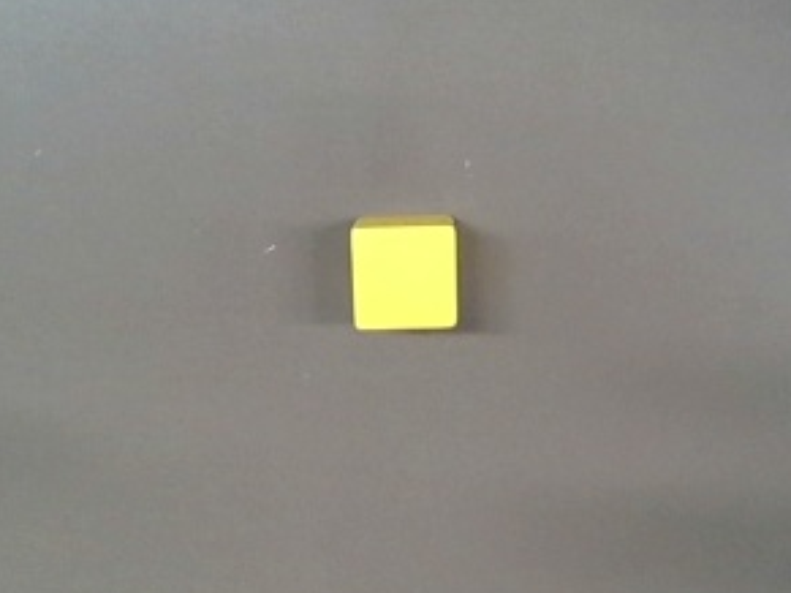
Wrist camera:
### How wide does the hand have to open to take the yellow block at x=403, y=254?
Approx. 1.9 inches.

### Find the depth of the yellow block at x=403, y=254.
Approx. 19.7 inches.

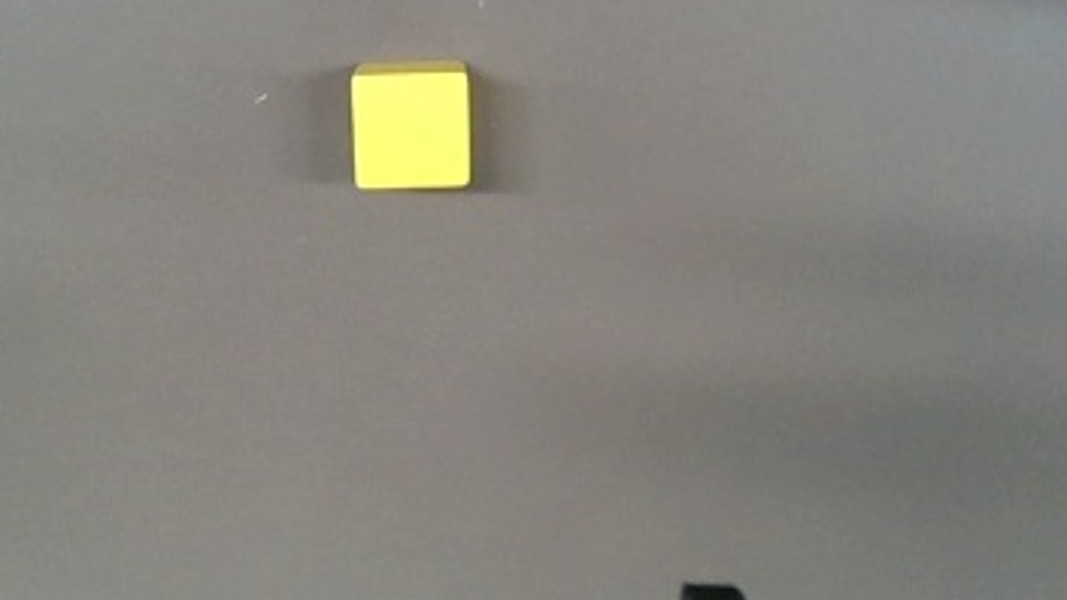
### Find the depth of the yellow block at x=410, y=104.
Approx. 19.8 inches.

